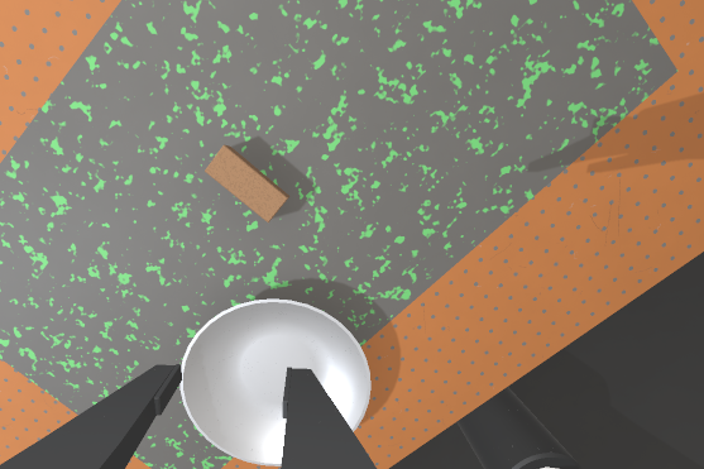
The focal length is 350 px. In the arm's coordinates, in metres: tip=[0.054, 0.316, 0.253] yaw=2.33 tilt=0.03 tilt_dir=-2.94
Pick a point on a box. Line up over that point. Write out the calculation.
Box: at (247, 182)
Spot straight below the gripper: (282, 241)
Gap right in the image ≈ -0.027 m
Gap up in the image ≈ 0.054 m
Image right, in the arm's axes = (cos(yaw), sin(yaw)) = (cos(2.33), sin(2.33)) = (-0.688, 0.725)
Image up, in the arm's axes = (-sin(yaw), cos(yaw)) = (-0.725, -0.688)
Move = gap right × image right + gap up × image up = -0.027 × (-0.688, 0.725) + 0.054 × (-0.725, -0.688) = (-0.021, -0.057) m
Goal = tip + move = (0.054, 0.316) + (-0.021, -0.057) = (0.033, 0.259) m
Distance to move = √((-0.021)² + (-0.057)²) = 0.061 m
Already lined up (within 0.02 m)? 0.061 ≥ 0.02, so no
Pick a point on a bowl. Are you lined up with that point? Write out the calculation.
Bowl: at (254, 371)
Spot straight below the gripper: (282, 241)
Gap right in the image ≈ -0.028 m
Gap up in the image ≈ -0.135 m
Image right, in the arm's axes = (cos(yaw), sin(yaw)) = (cos(2.33), sin(2.33)) = (-0.688, 0.725)
Image up, in the arm's axes = (-sin(yaw), cos(yaw)) = (-0.725, -0.688)
Move = gap right × image right + gap up × image up = -0.028 × (-0.688, 0.725) + (-0.135) × (-0.725, -0.688) = (0.117, 0.073) m
Goal = tip + move = (0.054, 0.316) + (0.117, 0.073) = (0.171, 0.389) m
Distance to move = √(0.117² + 0.073²) = 0.138 m
Lined up (within 0.02 m)? 0.138 ≥ 0.02, so no
